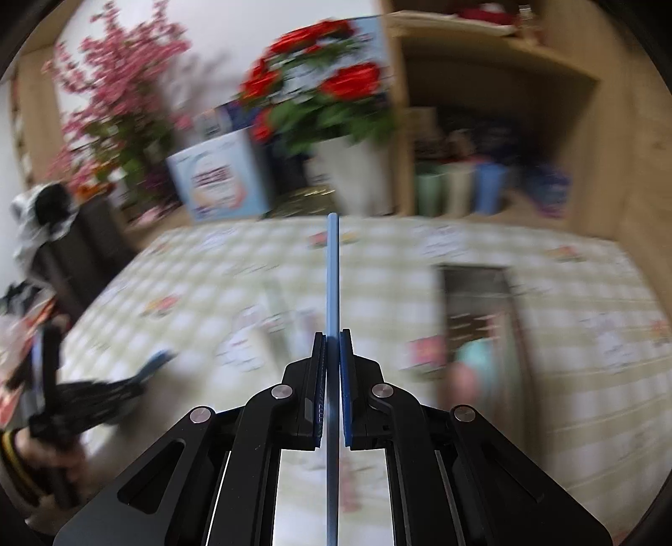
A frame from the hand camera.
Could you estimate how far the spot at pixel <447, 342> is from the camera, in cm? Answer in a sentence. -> The depth is 25.3 centimetres.
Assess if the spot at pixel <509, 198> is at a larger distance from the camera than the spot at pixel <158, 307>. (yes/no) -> Yes.
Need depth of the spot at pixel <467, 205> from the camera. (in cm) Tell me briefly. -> Roughly 49.0 centimetres.
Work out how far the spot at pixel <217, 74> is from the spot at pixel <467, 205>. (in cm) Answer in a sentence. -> It's about 91.6 centimetres.
